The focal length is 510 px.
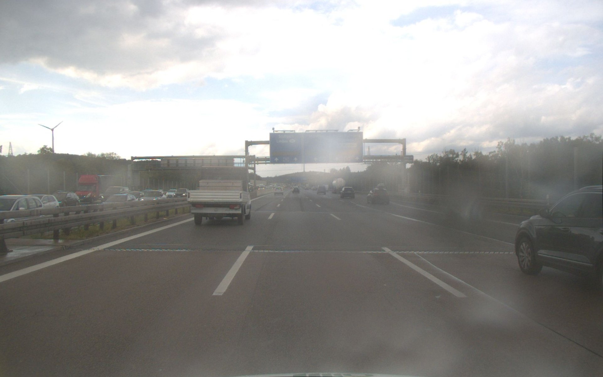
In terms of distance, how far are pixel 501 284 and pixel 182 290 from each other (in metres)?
4.90

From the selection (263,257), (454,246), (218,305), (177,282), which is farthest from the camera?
(454,246)

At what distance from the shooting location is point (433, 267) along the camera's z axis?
959 centimetres

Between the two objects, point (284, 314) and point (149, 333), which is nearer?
point (149, 333)

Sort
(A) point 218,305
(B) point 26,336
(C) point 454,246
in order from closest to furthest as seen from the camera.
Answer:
1. (B) point 26,336
2. (A) point 218,305
3. (C) point 454,246

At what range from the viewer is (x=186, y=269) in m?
9.13

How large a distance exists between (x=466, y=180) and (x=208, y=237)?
4089cm

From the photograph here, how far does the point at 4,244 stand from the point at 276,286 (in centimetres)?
686

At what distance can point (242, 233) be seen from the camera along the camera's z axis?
16355 mm

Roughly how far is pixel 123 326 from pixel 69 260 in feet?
18.2

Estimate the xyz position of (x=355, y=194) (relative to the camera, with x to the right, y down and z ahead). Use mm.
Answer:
(7075, 1267, 74014)

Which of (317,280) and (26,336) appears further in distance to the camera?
(317,280)

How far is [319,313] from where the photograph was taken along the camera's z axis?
598 centimetres

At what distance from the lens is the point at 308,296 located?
6.96 m

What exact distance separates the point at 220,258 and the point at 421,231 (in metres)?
8.85

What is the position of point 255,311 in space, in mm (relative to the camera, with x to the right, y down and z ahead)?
(-608, 1440, 6073)

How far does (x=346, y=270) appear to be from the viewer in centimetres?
905

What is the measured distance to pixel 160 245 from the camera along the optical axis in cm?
1254

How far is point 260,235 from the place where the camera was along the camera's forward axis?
15686 mm

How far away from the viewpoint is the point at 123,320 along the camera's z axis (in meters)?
5.64

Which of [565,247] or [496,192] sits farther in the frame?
[496,192]

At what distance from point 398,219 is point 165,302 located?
1896cm

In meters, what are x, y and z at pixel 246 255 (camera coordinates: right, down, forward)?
(-1.30, 1.45, 10.91)
